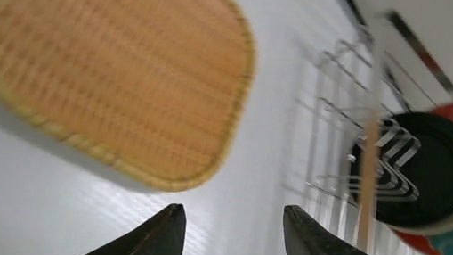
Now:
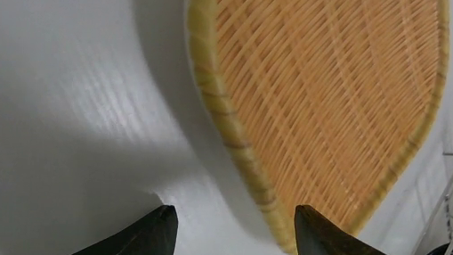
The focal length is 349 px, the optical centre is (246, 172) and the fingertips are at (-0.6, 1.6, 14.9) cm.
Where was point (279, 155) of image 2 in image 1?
[114, 132]
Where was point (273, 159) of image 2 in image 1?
[112, 136]
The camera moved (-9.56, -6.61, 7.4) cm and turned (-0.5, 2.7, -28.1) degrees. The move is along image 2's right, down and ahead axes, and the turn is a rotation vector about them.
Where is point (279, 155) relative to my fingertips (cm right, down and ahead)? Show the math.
Same point in image 1: (114, 132)
Lens distortion: small
Corrected for the turn = (114, 132) rotated by (0.5, -2.7, 28.1) degrees = (131, 66)
Disparity in x = 131 - 279 = -148 px
Pixels from centre = 131 - 246 = -115 px
Depth = (focal length × move right - pixels from centre × move ahead) / disparity = (349 × (-9.56) - (-115) × 7.4) / (-148) = (-3336.44 - (-851)) / (-148) = -2485.44 / (-148) = 16.8 cm
Right of the camera = (x - centre x) × depth / focal length = (279 - 246) × 16.8 / 349 = 1.6 cm
Down from the camera = (y - centre y) × depth / focal length = (155 - 172) × 16.8 / 349 = -0.8 cm
From the fingertips = (right, down, depth) - fingertips = (1.6, -0.8, 16.8) - (-0.6, 1.6, 14.9) = (2.2, -2.4, 1.9) cm
If I closed now, would that point be between the fingertips? no
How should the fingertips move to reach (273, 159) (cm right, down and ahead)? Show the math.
Same point in image 1: (112, 136)
Lens distortion: small
Corrected for the turn = (112, 136) rotated by (0.5, -2.7, 28.1) degrees = (128, 68)
Disparity in x = 128 - 273 = -145 px
Pixels from centre = 128 - 246 = -118 px
Depth = (focal length × move right - pixels from centre × move ahead) / disparity = (349 × (-9.56) - (-118) × 7.4) / (-145) = (-3336.44 - (-873.2)) / (-145) = -2463.24 / (-145) = 17.0 cm
Right of the camera = (x - centre x) × depth / focal length = (273 - 246) × 17.0 / 349 = 1.3 cm
Down from the camera = (y - centre y) × depth / focal length = (159 - 172) × 17.0 / 349 = -0.6 cm
From the fingertips = (right, down, depth) - fingertips = (1.3, -0.6, 17.0) - (-0.6, 1.6, 14.9) = (1.9, -2.2, 2.1) cm
If I closed now, would that point be between the fingertips? no
